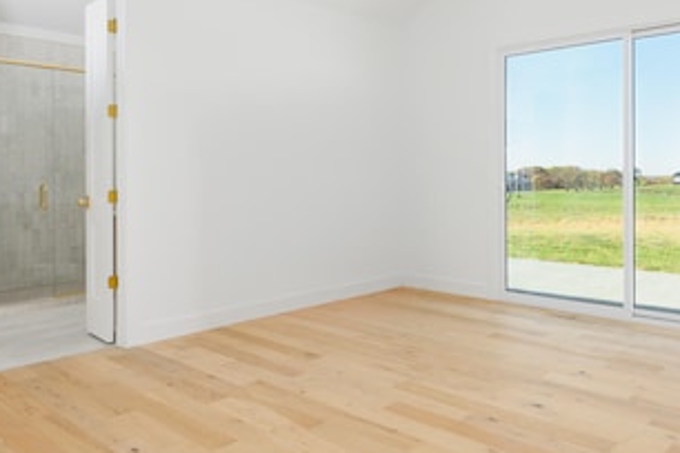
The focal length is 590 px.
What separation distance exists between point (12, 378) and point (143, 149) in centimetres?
151

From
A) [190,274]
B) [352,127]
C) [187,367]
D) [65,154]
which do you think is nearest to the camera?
[187,367]

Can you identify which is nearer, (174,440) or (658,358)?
(174,440)

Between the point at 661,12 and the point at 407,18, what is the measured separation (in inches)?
99.0

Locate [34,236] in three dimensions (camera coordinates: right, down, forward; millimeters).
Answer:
(-2921, 51, 6401)

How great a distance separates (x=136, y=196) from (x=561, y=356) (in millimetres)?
2933

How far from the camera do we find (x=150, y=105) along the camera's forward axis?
13.8ft

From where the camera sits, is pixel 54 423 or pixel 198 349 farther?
pixel 198 349

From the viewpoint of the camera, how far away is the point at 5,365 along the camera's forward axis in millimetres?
3925

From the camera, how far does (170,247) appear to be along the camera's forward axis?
4373 millimetres

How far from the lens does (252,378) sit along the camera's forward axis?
11.4 ft

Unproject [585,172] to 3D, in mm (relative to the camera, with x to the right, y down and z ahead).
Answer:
(2002, -444, 4514)

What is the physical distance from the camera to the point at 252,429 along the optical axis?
110 inches

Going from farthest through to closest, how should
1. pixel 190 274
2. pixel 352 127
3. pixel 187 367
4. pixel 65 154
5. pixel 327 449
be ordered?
pixel 65 154 > pixel 352 127 > pixel 190 274 > pixel 187 367 > pixel 327 449

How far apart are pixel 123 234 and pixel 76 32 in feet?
10.7

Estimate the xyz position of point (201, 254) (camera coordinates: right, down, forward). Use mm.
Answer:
(-958, 175, 4525)

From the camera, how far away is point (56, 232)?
652 centimetres

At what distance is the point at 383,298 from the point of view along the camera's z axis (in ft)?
17.7

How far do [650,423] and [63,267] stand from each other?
5771 mm

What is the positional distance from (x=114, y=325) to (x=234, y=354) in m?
0.90

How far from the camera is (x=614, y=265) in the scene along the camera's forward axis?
437 cm

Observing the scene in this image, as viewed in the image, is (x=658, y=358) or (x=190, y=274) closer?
(x=658, y=358)

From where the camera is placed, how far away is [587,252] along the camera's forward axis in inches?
181
